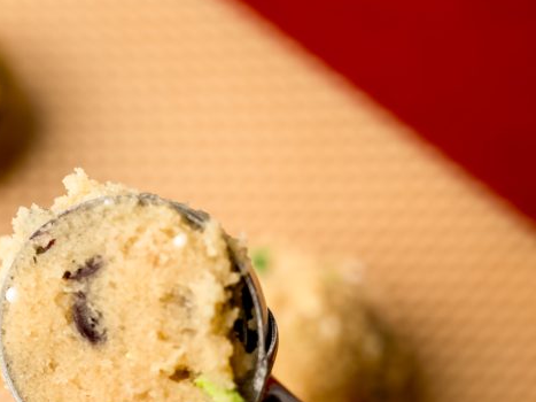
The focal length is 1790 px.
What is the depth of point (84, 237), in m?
0.259
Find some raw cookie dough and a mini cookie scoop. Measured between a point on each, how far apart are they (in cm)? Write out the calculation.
Raw cookie dough: at (122, 332), depth ≈ 25.6 cm
Mini cookie scoop: at (91, 326), depth ≈ 25.8 cm
Gap in the image plane ≈ 0.5 cm
Depth gap = 25.8 - 25.6 = 0.2 cm
Total distance = sqrt(gap in the image plane^2 + depth gap^2) = sqrt(0.5^2 + 0.2^2) = 0.5 cm
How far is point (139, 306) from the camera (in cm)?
25.6
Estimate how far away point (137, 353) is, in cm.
25.6
